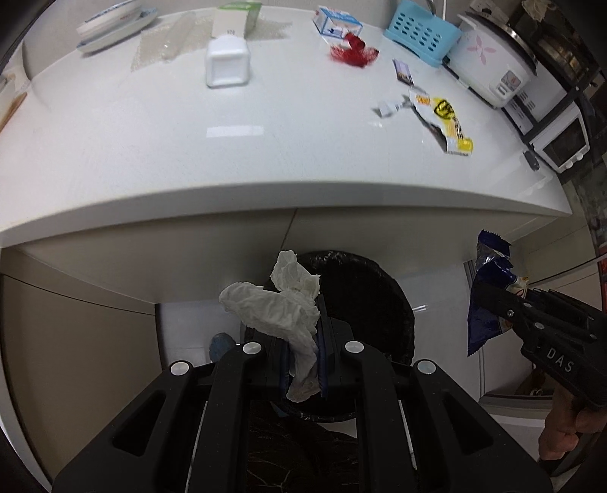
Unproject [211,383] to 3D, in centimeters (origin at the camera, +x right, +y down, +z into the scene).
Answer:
(-3.0, 4.4, 6.4)

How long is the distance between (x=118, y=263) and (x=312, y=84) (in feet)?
1.21

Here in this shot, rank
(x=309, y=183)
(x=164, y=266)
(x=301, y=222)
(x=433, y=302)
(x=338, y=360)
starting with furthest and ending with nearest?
(x=433, y=302), (x=164, y=266), (x=301, y=222), (x=309, y=183), (x=338, y=360)

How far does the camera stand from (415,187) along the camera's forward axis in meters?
0.18

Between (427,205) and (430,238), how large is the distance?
257 mm

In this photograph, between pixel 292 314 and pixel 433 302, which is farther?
pixel 433 302

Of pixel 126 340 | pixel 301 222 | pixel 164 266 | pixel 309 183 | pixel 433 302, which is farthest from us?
pixel 433 302

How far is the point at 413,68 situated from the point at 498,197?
286 millimetres

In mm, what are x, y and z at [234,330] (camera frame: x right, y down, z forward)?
(-273, 327, 884)

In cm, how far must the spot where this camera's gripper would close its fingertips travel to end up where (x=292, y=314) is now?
4.7

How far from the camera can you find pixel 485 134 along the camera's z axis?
0.939 ft

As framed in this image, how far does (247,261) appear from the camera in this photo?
15.38 inches

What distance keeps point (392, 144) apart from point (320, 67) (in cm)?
14.0

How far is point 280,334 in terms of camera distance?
0.08m

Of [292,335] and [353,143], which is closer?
[292,335]

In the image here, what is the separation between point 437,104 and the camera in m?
0.23

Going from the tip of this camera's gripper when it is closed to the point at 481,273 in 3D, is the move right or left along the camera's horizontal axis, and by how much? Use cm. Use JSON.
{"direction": "right", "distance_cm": 12.9}

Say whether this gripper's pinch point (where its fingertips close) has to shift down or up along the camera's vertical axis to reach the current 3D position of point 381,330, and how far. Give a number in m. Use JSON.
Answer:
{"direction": "down", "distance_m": 0.125}

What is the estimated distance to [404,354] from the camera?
1.138 ft

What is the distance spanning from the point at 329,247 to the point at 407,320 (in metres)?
0.19

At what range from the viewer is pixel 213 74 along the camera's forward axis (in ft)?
0.51

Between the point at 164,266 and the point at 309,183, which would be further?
the point at 164,266

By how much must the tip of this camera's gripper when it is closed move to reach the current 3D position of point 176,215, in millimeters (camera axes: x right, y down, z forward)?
(-98, -62, 34)

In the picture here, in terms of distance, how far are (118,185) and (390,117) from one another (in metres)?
0.26

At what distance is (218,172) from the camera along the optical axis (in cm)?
14.5

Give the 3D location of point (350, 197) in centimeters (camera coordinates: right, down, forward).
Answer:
(4.1, -4.3, 18.7)

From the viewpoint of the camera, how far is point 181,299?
0.73m
